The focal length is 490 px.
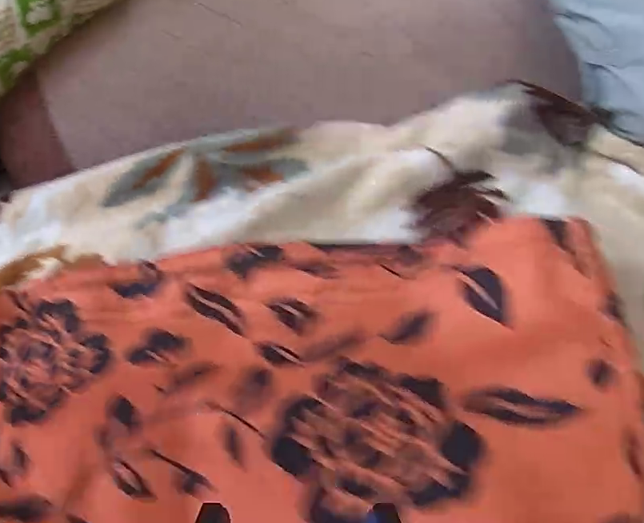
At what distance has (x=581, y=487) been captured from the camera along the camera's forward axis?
0.458 ft

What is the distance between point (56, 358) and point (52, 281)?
0.048m

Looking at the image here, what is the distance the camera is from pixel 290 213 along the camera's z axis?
0.287m

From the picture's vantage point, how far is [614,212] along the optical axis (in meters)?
0.276

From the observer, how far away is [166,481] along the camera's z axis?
0.168 m

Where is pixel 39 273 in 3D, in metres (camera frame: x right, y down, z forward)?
(-0.196, -0.001, 0.307)

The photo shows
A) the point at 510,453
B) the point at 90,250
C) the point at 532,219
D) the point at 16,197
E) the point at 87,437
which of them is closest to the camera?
the point at 510,453

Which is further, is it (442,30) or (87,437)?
(442,30)

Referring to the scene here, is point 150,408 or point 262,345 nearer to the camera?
point 150,408

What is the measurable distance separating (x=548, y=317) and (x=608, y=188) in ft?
0.538

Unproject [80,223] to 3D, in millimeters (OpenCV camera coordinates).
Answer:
(-178, -36, 339)

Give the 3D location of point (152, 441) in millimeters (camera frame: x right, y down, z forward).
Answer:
(-69, 70, 180)

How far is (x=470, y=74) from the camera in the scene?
0.376m

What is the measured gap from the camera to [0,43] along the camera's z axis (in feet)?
0.962

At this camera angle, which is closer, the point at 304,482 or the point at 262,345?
the point at 304,482

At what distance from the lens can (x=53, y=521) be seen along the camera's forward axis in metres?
0.154

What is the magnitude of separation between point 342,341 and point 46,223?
27.2 cm

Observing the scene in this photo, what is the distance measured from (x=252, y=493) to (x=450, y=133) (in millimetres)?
243

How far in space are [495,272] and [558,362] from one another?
0.048 metres

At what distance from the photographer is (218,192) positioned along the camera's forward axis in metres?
0.330

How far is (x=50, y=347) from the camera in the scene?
221 mm

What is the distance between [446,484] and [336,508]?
3.9cm

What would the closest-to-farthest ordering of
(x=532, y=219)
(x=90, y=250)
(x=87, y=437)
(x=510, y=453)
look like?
(x=510, y=453) < (x=87, y=437) < (x=532, y=219) < (x=90, y=250)
